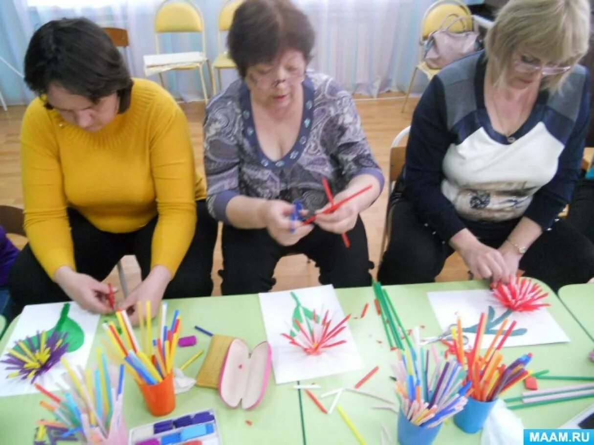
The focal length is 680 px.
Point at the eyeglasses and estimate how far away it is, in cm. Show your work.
Position in the image: (538, 66)
Edges: (514, 63), (570, 69)
Size in the image = √((570 − 514)² + (69 − 63)²) = 56 px
Actual size ≈ 15.2 cm
Distance from the camera = focal length × actual size / size in the image = 680 × 15.2 / 56 = 184.6 cm
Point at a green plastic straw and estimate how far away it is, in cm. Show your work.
Position in the image: (389, 317)
Edges: (376, 281), (401, 350)
Size in the image = √((401 − 376)² + (350 − 281)²) = 73 px
Actual size ≈ 17.4 cm
Distance from the camera = focal length × actual size / size in the image = 680 × 17.4 / 73 = 162.1 cm
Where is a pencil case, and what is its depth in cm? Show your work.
Position in the image: (245, 374)
Edges: (236, 407), (262, 342)
Size in the image = √((262 − 236)² + (407 − 342)²) = 70 px
Actual size ≈ 15.5 cm
Distance from the camera = focal length × actual size / size in the image = 680 × 15.5 / 70 = 150.6 cm
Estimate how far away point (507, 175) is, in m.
2.01
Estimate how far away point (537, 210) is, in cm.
204.6
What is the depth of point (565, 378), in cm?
149.0
